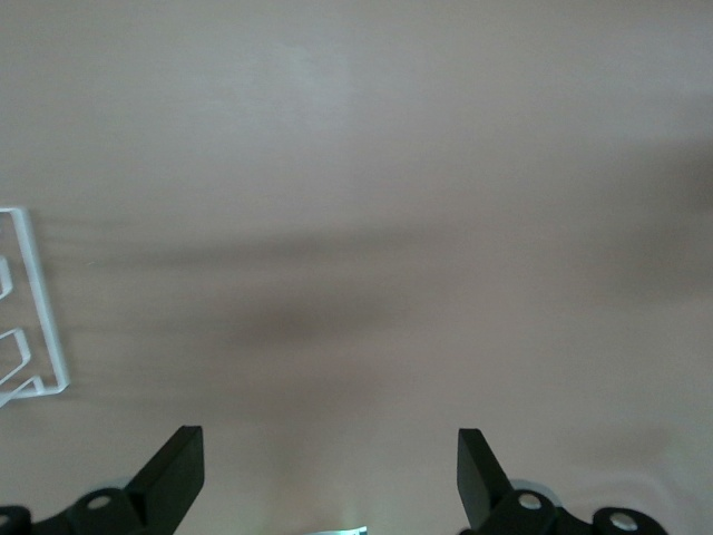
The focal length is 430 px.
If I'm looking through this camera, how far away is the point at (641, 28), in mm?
513 mm
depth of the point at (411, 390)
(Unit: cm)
60.5 cm
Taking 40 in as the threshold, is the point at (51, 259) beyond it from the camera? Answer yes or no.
No
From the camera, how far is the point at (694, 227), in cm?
59.3 cm
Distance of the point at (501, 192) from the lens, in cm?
54.7 cm
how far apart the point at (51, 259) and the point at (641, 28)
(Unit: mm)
751 mm
